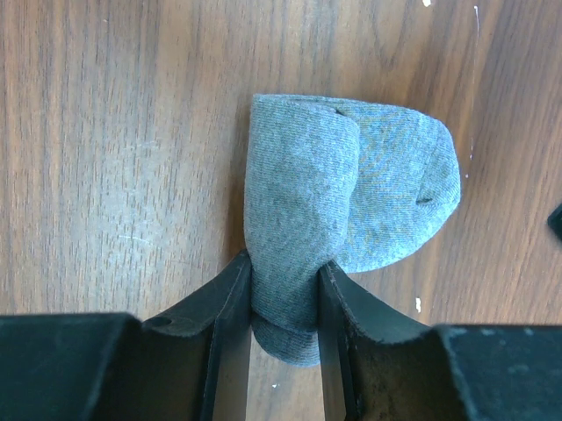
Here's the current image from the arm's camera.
From this vantage point, how far off is the spot at pixel (33, 14)?
13.2 cm
Need the closer of the spot at pixel (391, 190) and the spot at pixel (364, 335) to the camera.
The spot at pixel (364, 335)
What's the depth to the spot at pixel (252, 129)?
12.7 cm
Farther one, the spot at pixel (278, 203) or the spot at pixel (423, 231)?
The spot at pixel (423, 231)
From the camera, how far is the spot at pixel (165, 201)?
15.4 cm
Using depth, how far is the spot at pixel (252, 129) from the spot at pixel (423, 231)?
9.0 cm
